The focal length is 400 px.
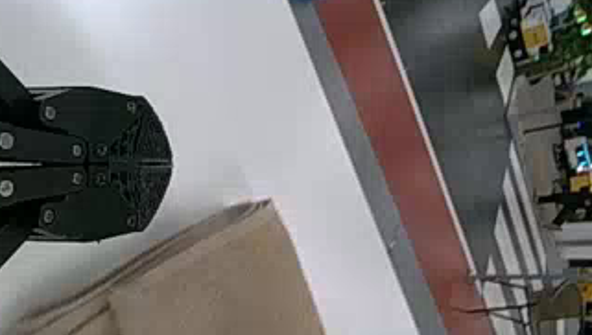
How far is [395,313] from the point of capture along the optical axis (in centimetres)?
56.0

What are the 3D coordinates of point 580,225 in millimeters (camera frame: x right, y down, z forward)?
(4999, 1023, 6864)

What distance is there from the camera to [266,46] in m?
0.44

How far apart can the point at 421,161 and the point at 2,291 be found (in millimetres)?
3020

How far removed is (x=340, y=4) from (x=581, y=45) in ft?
24.92

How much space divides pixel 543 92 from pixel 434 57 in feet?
20.18

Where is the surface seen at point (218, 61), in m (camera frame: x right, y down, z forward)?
(-0.073, -0.100, 0.377)

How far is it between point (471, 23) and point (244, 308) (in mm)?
6138

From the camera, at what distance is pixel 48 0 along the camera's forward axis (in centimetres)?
26.6

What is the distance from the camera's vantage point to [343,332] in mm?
462

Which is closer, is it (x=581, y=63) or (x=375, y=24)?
(x=375, y=24)

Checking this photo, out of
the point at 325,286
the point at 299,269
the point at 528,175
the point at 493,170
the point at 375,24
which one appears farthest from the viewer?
the point at 528,175

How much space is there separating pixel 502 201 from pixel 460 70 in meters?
1.76

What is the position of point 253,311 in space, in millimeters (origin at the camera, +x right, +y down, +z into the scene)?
(-32, 110, 305)

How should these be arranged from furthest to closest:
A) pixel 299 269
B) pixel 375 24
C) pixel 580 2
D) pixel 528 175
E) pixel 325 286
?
pixel 580 2
pixel 528 175
pixel 375 24
pixel 325 286
pixel 299 269

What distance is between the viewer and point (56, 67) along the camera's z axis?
10.31 inches

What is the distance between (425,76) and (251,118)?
3.33m

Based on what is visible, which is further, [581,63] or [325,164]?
[581,63]

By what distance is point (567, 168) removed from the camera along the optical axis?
30.286 feet

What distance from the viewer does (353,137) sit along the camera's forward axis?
2.24 m

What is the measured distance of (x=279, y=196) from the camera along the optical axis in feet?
1.36

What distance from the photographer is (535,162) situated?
7.54 meters

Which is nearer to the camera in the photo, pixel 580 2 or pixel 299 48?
pixel 299 48
